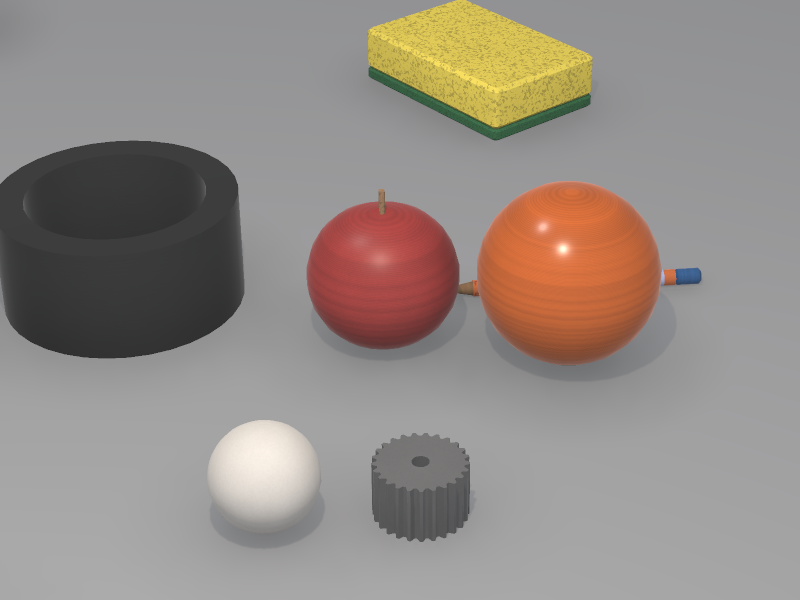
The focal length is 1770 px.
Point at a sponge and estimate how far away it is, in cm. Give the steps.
Location: (480, 68)
Edge pixels: (378, 25), (572, 110)
Apparent size = sqrt((572 - 378)**2 + (110 - 25)**2) = 212 px
Real size ~ 11.5 cm
Depth = focal length * real size / apparent size = 1770 * 11.5 / 212 = 96.0 cm
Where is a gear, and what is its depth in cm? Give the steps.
Location: (420, 487)
Edge pixels: (420, 436), (420, 541)
Apparent size = 541 - 436 = 105 px
Real size ~ 3.8 cm
Depth = focal length * real size / apparent size = 1770 * 3.8 / 105 = 64.1 cm
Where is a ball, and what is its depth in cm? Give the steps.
Location: (569, 273)
Edge pixels: (477, 273), (661, 273)
Apparent size = 661 - 477 = 184 px
Real size ~ 7.1 cm
Depth = focal length * real size / apparent size = 1770 * 7.1 / 184 = 68.3 cm
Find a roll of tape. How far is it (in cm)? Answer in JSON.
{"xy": [122, 275], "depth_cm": 70.3}
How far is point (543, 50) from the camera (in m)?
0.92
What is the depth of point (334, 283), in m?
0.70
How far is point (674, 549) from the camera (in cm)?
61.5
